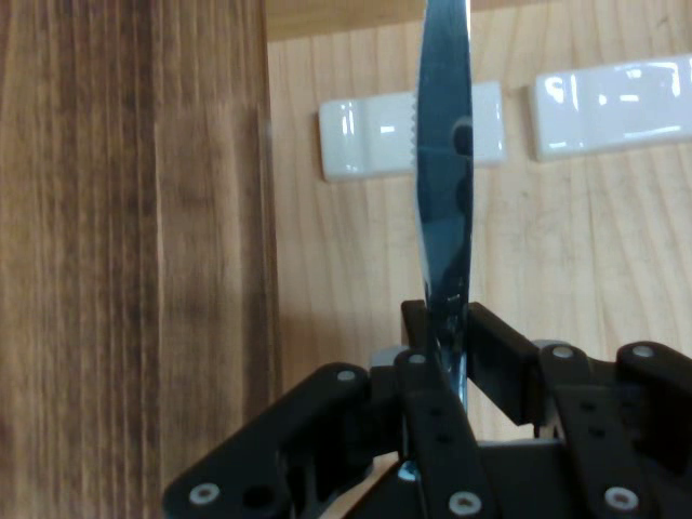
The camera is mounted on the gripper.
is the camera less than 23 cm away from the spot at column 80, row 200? no
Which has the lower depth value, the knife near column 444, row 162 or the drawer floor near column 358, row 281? the knife
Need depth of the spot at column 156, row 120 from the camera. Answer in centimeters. 29.5 cm
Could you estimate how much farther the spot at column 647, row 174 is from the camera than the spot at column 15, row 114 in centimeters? 5.6 cm
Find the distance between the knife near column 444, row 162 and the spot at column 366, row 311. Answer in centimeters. 21.6 cm
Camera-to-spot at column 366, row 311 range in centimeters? 37.8 cm
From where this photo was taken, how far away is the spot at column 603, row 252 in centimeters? 36.1 cm
